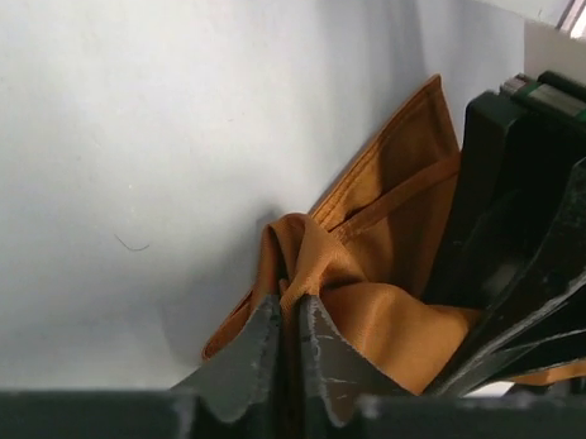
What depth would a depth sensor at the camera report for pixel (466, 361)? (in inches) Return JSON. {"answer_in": 6.8}
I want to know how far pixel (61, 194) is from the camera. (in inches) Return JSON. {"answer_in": 4.5}
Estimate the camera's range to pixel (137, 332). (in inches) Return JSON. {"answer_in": 5.1}
